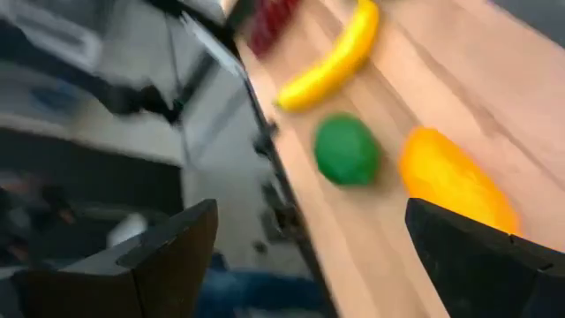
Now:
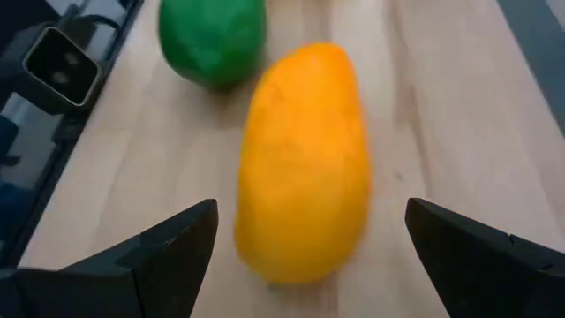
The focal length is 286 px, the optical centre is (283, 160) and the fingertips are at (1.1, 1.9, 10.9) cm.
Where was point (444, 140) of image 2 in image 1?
[529, 130]
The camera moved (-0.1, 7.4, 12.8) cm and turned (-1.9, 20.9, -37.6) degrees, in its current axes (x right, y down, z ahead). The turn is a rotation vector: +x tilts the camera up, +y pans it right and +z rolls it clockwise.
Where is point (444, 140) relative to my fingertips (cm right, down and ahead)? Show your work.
Same point in image 1: (529, 130)
Lens distortion: small
Without the rotation = (529, 130) rotated by (1.9, -20.9, 37.6) degrees = (369, 225)
Disparity in y = 225 - 140 = 85 px
Pixels from centre = 225 - 160 = 65 px
Depth = (focal length · move down - pixels from centre · move ahead) / disparity = (286 · 7.4 - 65 · 12.8) / 85 = (2116.4 - 832) / 85 = 1284.4 / 85 = 15.1 cm
Right of the camera = (x - centre x) · depth / focal length = (444 - 283) · 15.1 / 286 = 8.5 cm
Down from the camera = (y - centre y) · depth / focal length = (140 - 160) · 15.1 / 286 = -1.1 cm
From the fingertips = (right, down, depth) - fingertips = (8.5, -1.1, 15.1) - (1.1, 1.9, 10.9) = (7.4, -3.0, 4.2) cm
If I closed now, would that point be between the fingertips? no
